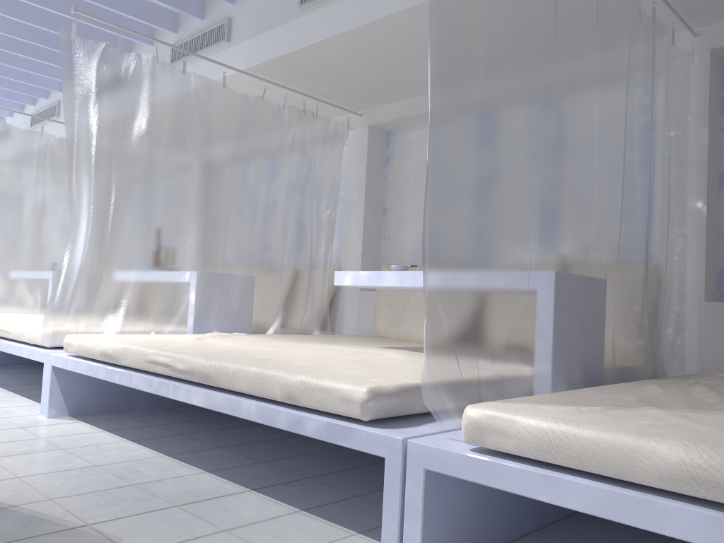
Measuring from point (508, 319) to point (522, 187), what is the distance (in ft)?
1.26

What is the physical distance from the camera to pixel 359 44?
3.37 meters

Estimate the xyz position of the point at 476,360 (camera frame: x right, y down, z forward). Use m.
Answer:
(0.29, 0.23, 1.60)

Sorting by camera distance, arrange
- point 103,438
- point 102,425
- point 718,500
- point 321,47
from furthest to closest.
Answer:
point 321,47
point 102,425
point 103,438
point 718,500

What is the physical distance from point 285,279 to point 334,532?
250 centimetres

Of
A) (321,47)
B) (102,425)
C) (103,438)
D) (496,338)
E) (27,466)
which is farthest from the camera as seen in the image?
(321,47)

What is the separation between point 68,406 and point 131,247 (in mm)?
840

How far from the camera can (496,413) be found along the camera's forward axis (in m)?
1.31

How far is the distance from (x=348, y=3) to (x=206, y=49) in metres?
1.31

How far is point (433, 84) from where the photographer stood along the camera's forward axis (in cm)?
148

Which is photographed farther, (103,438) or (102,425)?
(102,425)

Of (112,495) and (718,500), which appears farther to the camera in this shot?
(112,495)

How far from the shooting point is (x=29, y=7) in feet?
14.4

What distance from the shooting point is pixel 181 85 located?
11.5ft

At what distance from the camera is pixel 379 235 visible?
179 inches

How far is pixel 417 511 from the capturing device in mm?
1404

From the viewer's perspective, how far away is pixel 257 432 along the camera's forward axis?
2.86 m

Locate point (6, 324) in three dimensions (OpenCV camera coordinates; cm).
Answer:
(-200, 30, 354)

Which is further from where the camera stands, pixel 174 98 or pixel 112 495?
pixel 174 98

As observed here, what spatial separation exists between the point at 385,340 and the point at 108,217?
1669 mm

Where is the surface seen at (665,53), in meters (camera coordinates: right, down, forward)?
(1.29, -0.93, 2.67)

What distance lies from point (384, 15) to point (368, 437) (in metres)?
2.23

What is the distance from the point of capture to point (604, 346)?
222 cm
